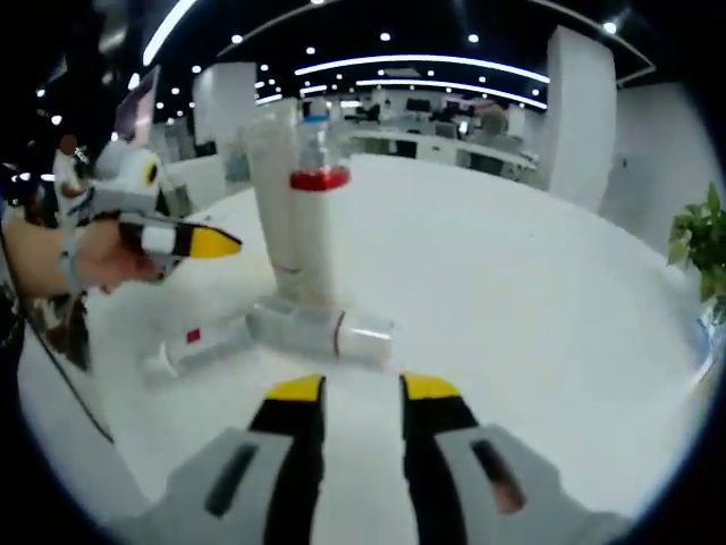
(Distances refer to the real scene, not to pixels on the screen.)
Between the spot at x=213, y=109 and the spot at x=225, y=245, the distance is 420.1 centimeters.
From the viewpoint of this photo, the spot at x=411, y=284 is 26.2 centimeters away.
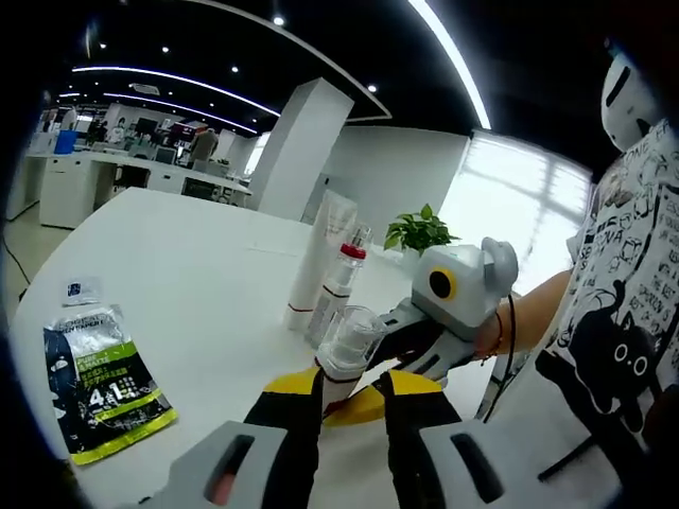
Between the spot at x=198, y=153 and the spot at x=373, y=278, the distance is 345.1 centimeters.
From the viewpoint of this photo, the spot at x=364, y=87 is 218.5 centimeters away.
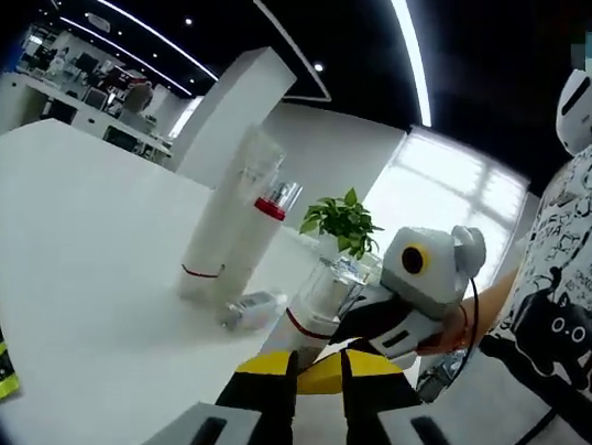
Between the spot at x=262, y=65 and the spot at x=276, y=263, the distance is 275.0 centimeters.
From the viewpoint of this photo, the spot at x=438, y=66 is 151.2 centimeters away.
